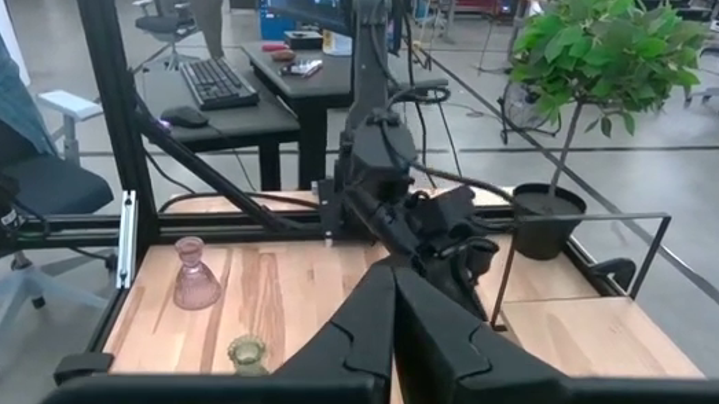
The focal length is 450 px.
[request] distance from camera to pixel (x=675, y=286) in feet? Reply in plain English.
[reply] Roughly 7.1 ft.
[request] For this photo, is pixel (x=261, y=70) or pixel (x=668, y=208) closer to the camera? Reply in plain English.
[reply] Pixel (x=261, y=70), I think.
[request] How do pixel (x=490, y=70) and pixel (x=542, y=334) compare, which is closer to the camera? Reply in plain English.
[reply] Looks like pixel (x=542, y=334).
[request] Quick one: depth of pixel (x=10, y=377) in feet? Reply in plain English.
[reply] The camera is 4.8 ft from pixel (x=10, y=377).
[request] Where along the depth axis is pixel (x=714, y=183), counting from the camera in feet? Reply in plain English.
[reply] It's about 10.5 ft away.
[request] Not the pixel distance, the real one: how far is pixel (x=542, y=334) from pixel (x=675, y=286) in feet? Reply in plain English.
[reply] My estimate is 6.8 ft.
